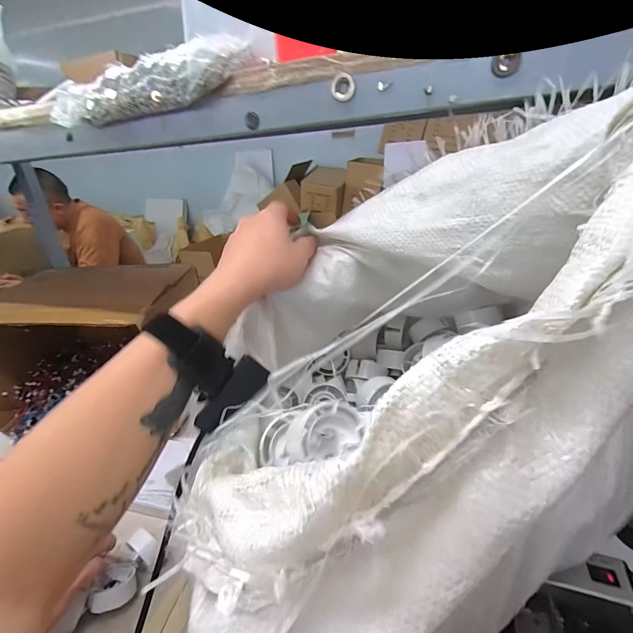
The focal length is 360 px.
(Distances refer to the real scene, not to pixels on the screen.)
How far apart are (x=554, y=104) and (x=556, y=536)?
10.53 inches

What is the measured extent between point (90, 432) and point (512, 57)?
0.370 metres

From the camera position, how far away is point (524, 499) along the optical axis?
125 millimetres

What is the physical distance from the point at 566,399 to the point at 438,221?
17.7cm

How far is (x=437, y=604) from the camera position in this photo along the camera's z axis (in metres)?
0.127

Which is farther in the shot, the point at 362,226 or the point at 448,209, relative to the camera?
the point at 362,226

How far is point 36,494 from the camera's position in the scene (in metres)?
0.192

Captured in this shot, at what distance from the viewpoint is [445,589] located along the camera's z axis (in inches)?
5.02

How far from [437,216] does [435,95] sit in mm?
91

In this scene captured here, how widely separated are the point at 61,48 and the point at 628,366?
64.35 inches

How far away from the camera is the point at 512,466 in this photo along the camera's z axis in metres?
0.128

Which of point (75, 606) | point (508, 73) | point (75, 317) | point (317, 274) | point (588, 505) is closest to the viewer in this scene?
point (588, 505)

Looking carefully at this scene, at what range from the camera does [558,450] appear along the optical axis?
0.127 meters

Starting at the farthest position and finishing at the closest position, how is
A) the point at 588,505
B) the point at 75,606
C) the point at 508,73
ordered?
the point at 75,606 > the point at 508,73 > the point at 588,505

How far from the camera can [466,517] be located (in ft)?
0.420

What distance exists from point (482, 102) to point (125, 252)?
1742 millimetres

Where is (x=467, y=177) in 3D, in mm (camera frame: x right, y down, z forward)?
(108, -99, 257)

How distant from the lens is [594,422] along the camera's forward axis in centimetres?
12.4

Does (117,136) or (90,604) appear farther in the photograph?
(90,604)

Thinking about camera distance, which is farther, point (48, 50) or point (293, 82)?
point (48, 50)

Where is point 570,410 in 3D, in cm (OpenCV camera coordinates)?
(9.1, 3.3, 12.9)

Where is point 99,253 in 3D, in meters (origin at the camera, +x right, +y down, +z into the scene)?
(-0.923, -0.267, 1.535)

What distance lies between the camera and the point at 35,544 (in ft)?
0.623
